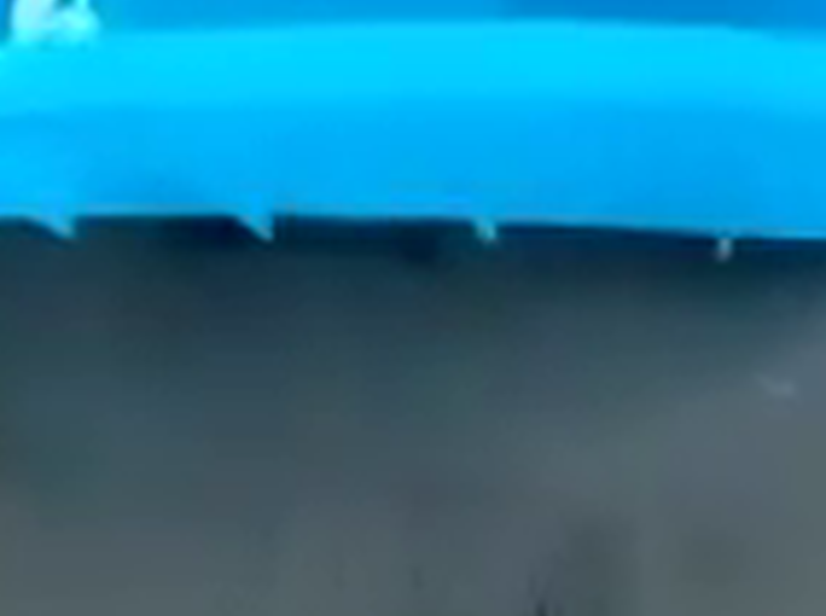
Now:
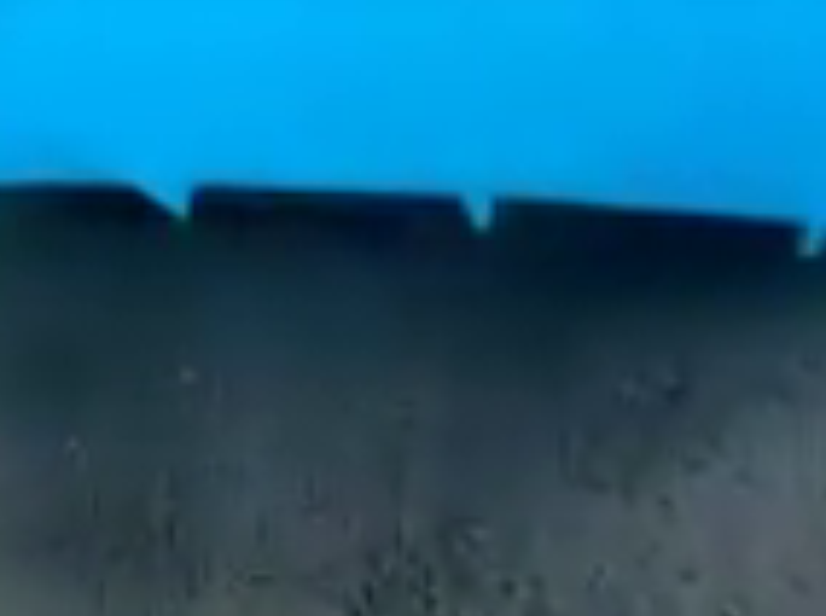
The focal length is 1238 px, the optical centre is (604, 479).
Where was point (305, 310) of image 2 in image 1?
[358, 303]
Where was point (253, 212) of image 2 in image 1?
[317, 230]
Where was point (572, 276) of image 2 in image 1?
[554, 275]
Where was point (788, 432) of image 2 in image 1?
[712, 385]
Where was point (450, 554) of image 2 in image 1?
[469, 478]
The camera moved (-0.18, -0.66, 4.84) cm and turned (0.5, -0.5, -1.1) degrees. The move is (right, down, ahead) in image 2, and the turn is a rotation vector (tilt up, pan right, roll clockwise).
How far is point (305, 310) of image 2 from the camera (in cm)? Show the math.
Match in image 1: (358, 303)
Lens distortion: too large to triangulate
Estimated depth ≈ 13.0 cm
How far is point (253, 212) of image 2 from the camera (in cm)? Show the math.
Match in image 1: (317, 230)
Lens distortion: too large to triangulate
Estimated depth ≈ 13.1 cm
